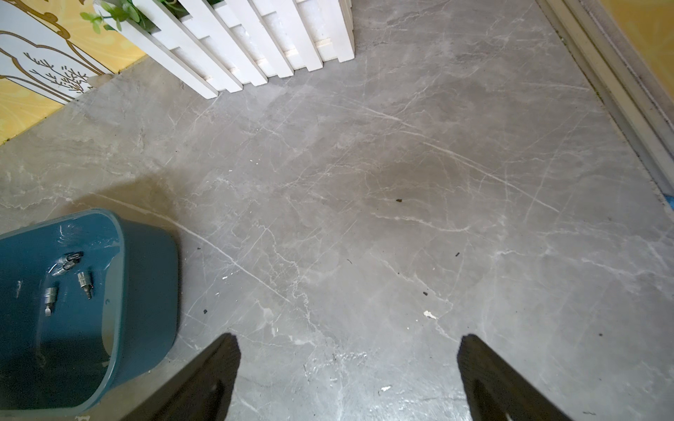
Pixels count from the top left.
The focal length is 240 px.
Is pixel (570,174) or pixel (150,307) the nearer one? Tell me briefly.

For pixel (570,174) versus pixel (150,307), closer to the camera is pixel (570,174).

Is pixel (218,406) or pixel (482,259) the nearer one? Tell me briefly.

For pixel (218,406) versus pixel (482,259), closer to the camera is pixel (218,406).

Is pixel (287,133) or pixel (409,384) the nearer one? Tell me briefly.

For pixel (287,133) versus pixel (409,384), closer to the camera is pixel (409,384).

